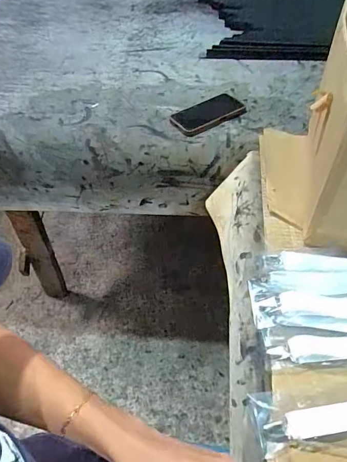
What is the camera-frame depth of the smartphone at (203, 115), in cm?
80.1
